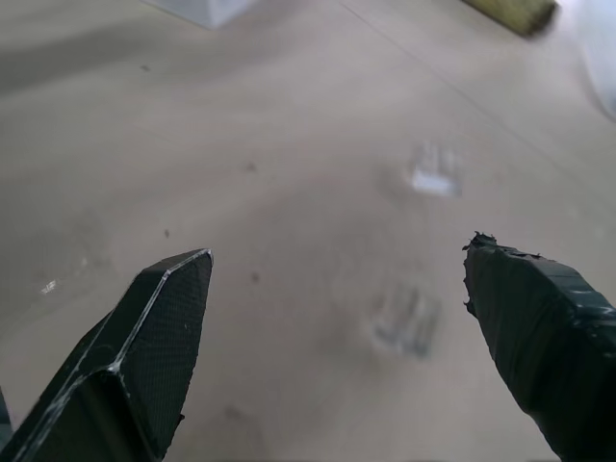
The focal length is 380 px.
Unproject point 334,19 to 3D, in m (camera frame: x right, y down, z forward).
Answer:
(0.032, -0.217, 0.384)

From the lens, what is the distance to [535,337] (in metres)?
0.07

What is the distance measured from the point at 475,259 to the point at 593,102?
354 mm

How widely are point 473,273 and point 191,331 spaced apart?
0.07m

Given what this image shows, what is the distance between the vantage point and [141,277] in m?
0.08

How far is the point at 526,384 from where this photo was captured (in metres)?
0.07

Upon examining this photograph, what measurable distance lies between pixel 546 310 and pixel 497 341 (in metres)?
0.02

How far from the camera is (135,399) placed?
0.200 feet

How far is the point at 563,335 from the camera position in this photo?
0.07 metres

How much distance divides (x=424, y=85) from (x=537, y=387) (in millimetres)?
318

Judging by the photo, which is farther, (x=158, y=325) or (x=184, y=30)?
(x=184, y=30)

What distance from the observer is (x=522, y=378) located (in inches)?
2.93

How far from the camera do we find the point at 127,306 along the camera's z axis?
6.8 centimetres

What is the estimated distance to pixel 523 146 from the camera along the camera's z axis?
0.30m

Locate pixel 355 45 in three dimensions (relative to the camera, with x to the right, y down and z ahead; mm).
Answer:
(50, -179, 362)

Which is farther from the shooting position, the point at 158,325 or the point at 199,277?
the point at 199,277

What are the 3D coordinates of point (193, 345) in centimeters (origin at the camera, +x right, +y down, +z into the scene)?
(-2.5, 2.6, 8.7)

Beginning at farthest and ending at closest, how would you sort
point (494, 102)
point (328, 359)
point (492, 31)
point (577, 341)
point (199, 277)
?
point (492, 31)
point (494, 102)
point (328, 359)
point (199, 277)
point (577, 341)

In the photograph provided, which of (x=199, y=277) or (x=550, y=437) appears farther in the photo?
(x=199, y=277)

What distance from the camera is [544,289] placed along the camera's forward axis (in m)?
0.07

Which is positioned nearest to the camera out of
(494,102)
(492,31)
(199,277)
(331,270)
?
(199,277)

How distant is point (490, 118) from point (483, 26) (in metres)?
0.15

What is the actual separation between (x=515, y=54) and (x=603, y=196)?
0.18 metres
